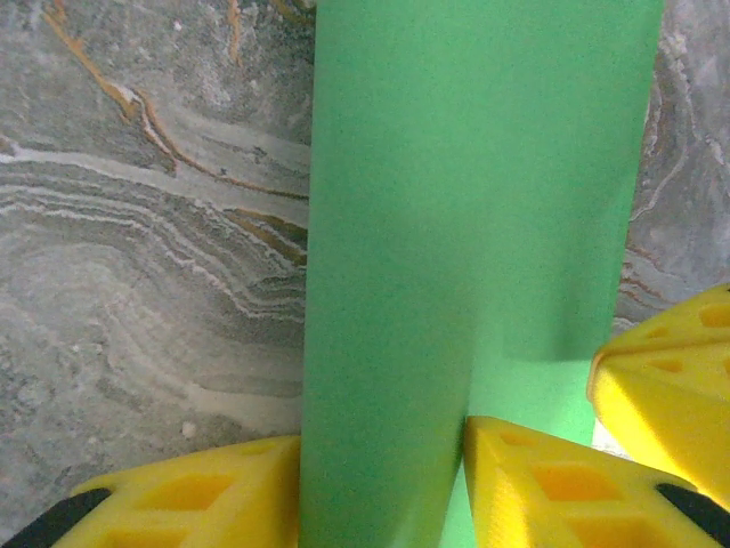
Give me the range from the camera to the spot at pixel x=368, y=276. The spot at pixel x=368, y=276 lies at roughly 76 mm from the camera.
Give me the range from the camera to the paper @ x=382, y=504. The paper @ x=382, y=504 lies at roughly 81 mm from the camera.
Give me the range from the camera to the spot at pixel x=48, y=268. The spot at pixel x=48, y=268 lies at roughly 67 mm from the camera.
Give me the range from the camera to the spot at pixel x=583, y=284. The spot at pixel x=583, y=284 lies at roughly 110 mm from the camera.
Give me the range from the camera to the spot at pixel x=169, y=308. The spot at pixel x=169, y=308 lies at roughly 75 mm from the camera.
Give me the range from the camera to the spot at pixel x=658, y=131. The spot at pixel x=658, y=131 lies at roughly 114 mm from the camera.
